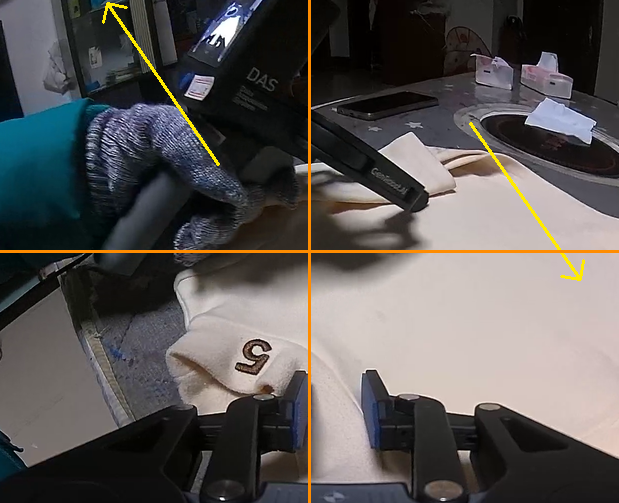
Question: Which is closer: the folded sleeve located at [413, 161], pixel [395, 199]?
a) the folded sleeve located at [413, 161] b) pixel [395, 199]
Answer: b

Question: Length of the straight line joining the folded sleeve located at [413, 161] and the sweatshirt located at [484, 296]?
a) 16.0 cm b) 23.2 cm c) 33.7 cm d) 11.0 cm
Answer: a

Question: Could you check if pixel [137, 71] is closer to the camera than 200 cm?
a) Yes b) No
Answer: a

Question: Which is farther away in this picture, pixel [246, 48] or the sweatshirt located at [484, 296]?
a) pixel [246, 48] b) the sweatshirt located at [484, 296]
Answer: b

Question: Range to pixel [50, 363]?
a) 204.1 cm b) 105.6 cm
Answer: b

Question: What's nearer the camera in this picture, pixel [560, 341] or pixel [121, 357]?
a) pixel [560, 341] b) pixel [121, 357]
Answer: a

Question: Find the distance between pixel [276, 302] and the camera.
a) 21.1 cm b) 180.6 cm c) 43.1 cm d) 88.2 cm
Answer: a

